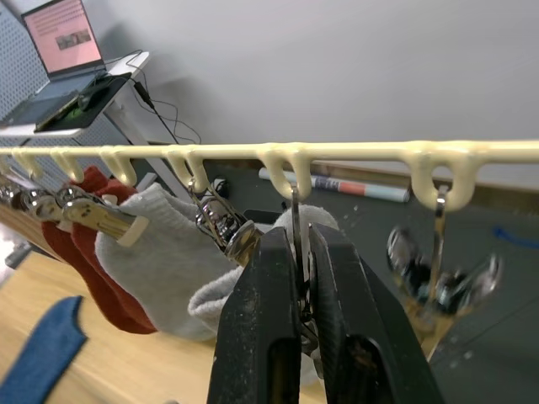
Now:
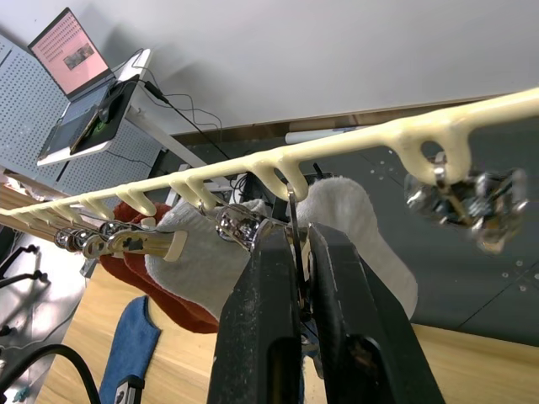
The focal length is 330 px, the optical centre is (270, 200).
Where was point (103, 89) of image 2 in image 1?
[89, 77]
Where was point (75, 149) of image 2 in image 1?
[41, 128]
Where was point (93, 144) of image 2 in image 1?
[63, 128]
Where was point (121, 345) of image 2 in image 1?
[35, 347]
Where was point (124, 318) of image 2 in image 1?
[47, 317]
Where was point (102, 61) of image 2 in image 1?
[96, 51]
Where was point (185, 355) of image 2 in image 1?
[108, 370]
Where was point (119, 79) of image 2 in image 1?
[109, 72]
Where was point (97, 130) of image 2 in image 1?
[71, 115]
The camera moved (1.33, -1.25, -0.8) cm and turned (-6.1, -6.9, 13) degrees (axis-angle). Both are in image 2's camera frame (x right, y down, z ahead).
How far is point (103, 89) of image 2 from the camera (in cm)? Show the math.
Match in image 1: (89, 77)
Lens distortion: small
Corrected for the turn = (89, 77) rotated by (6.1, 6.9, -13) degrees = (106, 84)
Parallax in y = 84 - 89 = -5 px, too small to triangulate
Estimated depth ≈ 113.5 cm
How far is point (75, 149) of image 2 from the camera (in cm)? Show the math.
Match in image 1: (41, 128)
Lens distortion: small
Corrected for the turn = (41, 128) rotated by (6.1, 6.9, -13) degrees = (78, 144)
Parallax in y = 144 - 149 = -5 px, too small to triangulate
Estimated depth ≈ 106.1 cm
